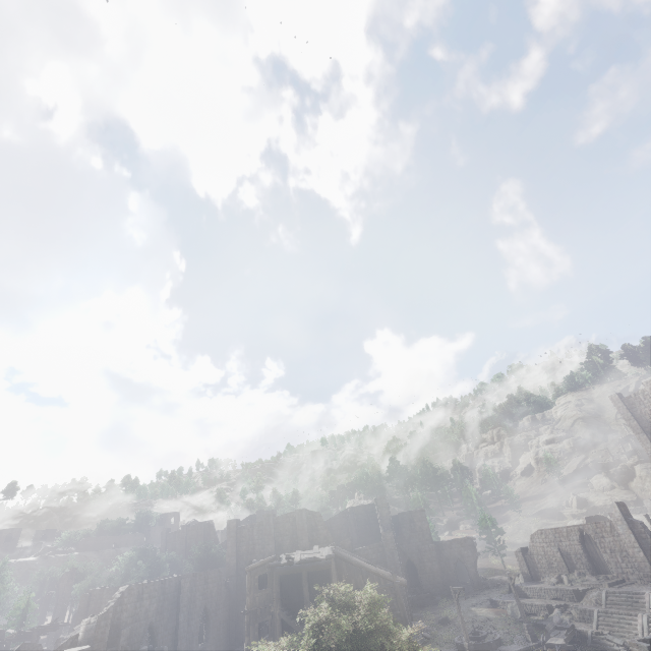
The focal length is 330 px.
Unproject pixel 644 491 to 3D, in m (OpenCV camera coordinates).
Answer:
(57.56, 30.02, 58.75)

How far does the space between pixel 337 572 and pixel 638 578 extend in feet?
92.0

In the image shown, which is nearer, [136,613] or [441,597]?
[136,613]

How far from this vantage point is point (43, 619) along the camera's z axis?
55.3 meters

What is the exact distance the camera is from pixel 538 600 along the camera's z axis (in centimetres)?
3431

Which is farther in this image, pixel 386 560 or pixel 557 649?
pixel 386 560

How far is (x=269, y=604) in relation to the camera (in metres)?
24.7

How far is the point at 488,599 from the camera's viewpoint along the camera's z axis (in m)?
40.4

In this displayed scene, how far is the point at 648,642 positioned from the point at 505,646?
18.7 metres

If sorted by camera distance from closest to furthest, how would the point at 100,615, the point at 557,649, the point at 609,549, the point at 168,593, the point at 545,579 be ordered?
the point at 100,615 → the point at 557,649 → the point at 168,593 → the point at 609,549 → the point at 545,579

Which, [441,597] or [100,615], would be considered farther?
[441,597]

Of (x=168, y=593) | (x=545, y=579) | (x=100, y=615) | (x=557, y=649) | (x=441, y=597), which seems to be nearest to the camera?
(x=100, y=615)

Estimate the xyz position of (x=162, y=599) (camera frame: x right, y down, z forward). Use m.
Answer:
(-14.21, 23.86, 28.33)

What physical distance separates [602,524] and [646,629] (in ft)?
32.3

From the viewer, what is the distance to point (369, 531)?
46562mm

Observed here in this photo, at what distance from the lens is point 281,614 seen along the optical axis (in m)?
24.3

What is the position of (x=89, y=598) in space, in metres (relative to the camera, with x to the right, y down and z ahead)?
(-29.90, 34.53, 41.16)

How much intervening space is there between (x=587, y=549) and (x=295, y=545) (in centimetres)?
3184

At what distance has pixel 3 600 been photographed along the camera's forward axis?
52.0 meters

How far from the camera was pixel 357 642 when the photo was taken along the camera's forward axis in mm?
11461

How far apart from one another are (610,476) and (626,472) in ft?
8.82

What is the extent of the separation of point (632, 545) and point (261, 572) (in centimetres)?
3395

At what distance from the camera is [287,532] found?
132 feet
